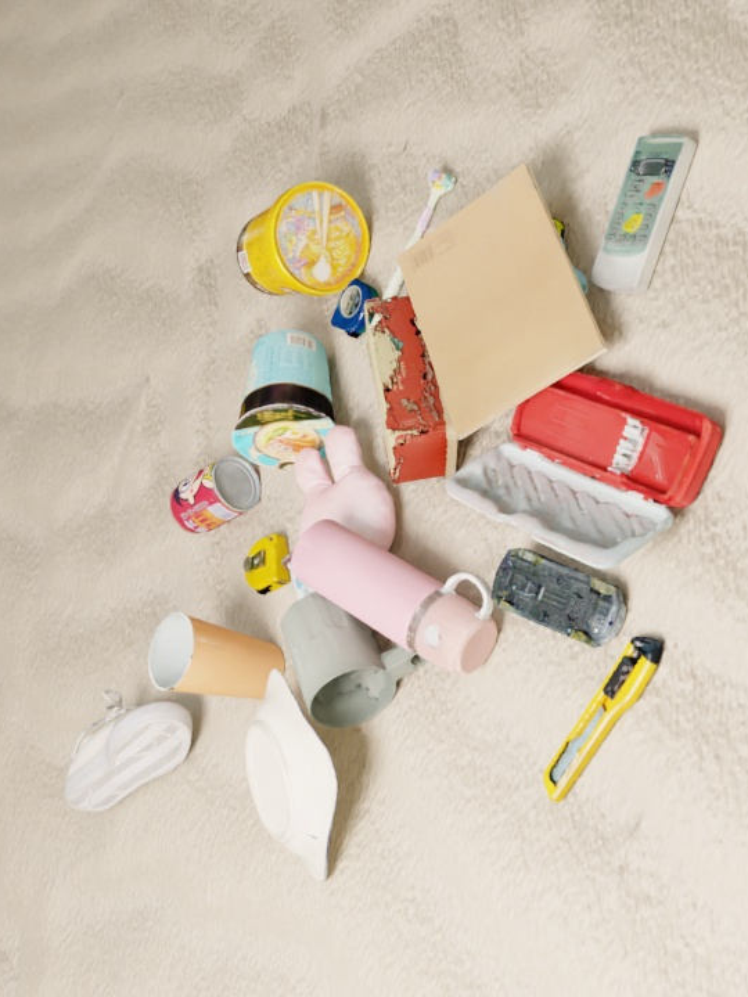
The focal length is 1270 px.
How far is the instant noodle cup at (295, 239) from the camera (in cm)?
138.0
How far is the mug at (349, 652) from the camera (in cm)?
117.1
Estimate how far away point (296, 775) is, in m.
1.157
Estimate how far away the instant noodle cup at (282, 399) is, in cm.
133.5
